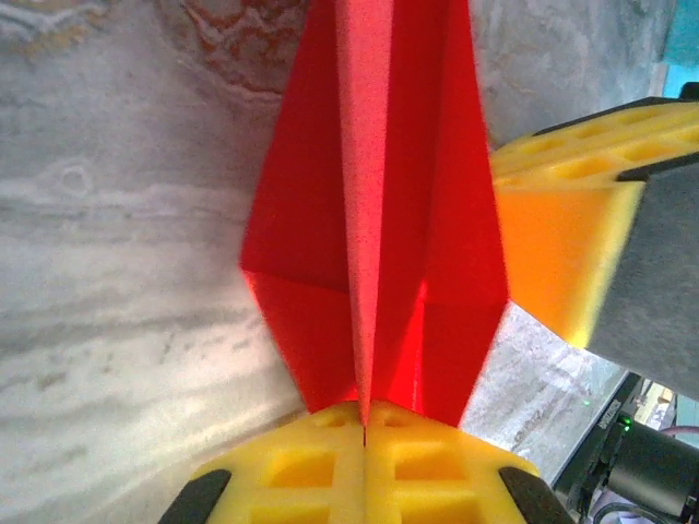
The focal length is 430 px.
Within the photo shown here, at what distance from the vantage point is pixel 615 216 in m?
0.075

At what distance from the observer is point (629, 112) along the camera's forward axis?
11.0cm

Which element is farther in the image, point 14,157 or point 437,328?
point 437,328

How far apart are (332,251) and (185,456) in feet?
0.143

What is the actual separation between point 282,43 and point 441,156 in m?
0.038

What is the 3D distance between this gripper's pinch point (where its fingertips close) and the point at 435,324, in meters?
0.027

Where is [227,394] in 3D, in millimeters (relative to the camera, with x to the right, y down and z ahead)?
(-22, 23, 76)

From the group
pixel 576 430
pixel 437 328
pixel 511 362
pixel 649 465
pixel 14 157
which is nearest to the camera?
pixel 14 157

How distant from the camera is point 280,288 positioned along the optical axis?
0.248 ft

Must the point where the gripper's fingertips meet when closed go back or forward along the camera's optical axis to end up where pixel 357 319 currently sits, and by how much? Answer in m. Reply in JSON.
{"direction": "back", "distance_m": 0.025}

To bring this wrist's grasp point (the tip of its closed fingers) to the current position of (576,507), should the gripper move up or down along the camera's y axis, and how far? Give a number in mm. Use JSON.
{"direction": "down", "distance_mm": 162}

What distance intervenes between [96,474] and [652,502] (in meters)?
0.402

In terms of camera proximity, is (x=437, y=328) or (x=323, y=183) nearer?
(x=323, y=183)

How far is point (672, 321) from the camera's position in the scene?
0.269 ft

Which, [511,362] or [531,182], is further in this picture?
[511,362]

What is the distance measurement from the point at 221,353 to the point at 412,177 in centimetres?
5.0

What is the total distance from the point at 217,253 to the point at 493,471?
0.172 feet

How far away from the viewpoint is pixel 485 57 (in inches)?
4.11

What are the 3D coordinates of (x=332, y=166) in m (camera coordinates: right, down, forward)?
(-0.004, -0.016, 0.073)

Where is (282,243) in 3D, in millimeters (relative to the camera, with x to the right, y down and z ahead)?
(-12, -3, 73)

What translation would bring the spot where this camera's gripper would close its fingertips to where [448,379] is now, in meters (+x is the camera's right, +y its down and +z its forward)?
(0.019, -0.010, 0.000)

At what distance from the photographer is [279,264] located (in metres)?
0.074

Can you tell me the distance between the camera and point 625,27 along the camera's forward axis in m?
0.166

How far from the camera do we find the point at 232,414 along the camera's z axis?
0.254ft

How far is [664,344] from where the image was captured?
85mm

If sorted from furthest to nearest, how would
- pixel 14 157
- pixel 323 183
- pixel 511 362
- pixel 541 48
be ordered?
pixel 511 362 > pixel 541 48 > pixel 323 183 > pixel 14 157

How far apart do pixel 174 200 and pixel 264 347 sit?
3.2 centimetres
